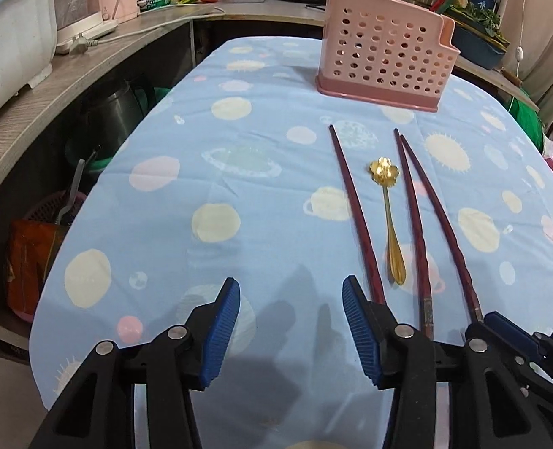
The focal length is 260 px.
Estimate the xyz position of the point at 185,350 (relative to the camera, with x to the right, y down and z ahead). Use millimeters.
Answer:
(-29, 41, 73)

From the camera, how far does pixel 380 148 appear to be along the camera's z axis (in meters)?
0.239

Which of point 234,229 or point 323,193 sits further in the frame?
point 323,193

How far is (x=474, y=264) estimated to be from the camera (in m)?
0.166

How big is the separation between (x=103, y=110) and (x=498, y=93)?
108.8 cm

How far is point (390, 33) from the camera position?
0.217 meters

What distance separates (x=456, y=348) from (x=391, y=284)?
0.096 metres

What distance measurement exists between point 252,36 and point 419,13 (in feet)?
1.676

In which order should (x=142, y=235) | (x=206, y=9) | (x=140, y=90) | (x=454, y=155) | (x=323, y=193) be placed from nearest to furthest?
(x=142, y=235) → (x=323, y=193) → (x=454, y=155) → (x=206, y=9) → (x=140, y=90)

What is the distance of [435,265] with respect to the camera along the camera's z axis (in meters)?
0.167

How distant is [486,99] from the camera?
39.3cm

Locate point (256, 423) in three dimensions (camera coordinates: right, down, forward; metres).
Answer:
(-0.012, 0.108, 0.110)

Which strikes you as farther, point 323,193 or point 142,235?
point 323,193

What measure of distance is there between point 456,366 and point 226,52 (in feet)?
1.660

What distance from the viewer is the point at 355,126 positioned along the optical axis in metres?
0.258

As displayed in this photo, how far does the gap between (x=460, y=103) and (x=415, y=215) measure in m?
0.327

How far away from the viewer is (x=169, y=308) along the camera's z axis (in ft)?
0.478

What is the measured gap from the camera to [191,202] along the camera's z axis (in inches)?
7.52

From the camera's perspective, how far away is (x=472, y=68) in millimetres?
462

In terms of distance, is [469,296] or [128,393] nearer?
[128,393]

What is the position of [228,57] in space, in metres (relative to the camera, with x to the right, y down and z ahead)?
(-0.086, -0.282, 0.371)

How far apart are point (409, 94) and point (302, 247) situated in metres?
0.271

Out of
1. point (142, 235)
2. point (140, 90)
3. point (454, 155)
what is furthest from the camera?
point (140, 90)
